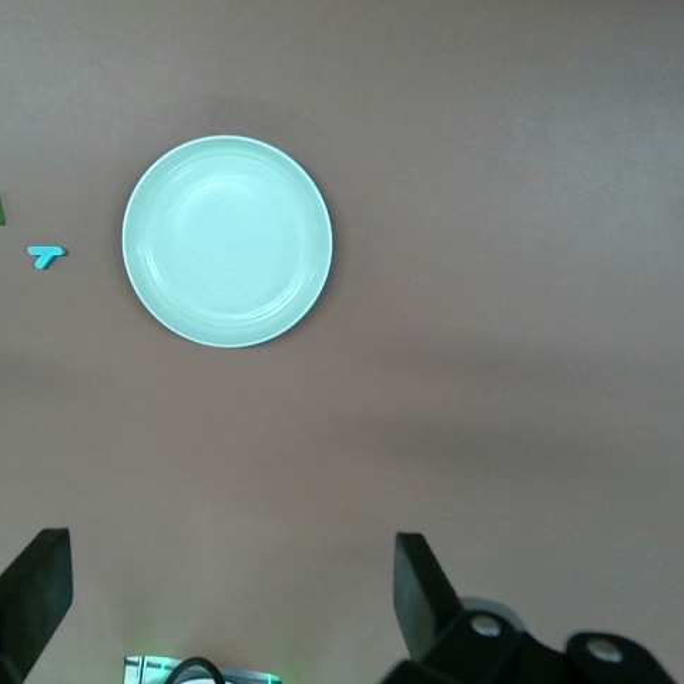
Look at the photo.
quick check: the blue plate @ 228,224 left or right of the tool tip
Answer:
left
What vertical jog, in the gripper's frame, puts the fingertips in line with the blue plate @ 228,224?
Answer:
0.132 m up
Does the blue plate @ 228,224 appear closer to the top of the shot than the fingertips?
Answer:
yes
